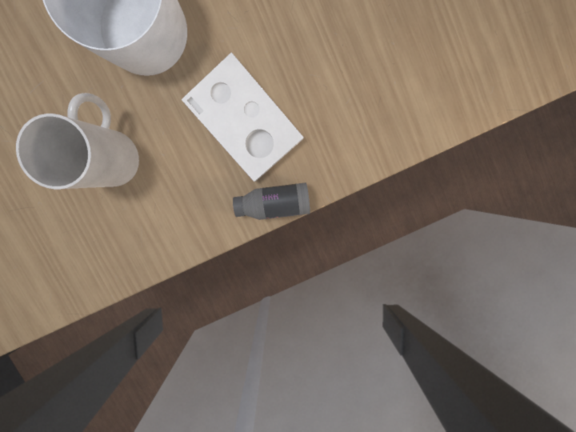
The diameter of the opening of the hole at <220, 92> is 0.029 m.
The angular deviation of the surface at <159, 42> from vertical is 3°.
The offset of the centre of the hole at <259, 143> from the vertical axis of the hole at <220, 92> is 0.089 m.
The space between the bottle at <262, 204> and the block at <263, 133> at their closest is 0.010 m.
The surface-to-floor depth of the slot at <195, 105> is 0.006 m.
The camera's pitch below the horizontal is 83°.
